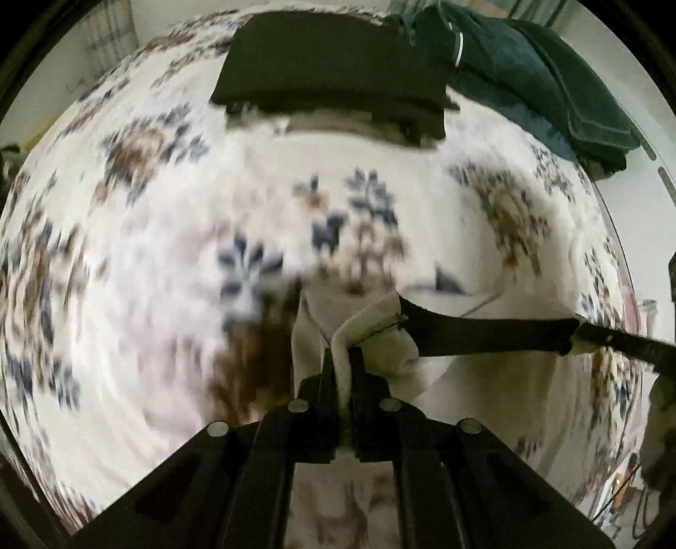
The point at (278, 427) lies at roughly 6.3 cm from the camera.
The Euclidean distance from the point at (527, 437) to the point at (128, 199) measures 54.9 cm.
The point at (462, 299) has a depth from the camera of 27.2 cm.
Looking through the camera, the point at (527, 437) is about 19.6 cm away.
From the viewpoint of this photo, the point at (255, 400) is 20.4 cm away.
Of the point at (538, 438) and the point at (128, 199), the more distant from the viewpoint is the point at (128, 199).
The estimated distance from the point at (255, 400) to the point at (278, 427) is 16.4 cm.
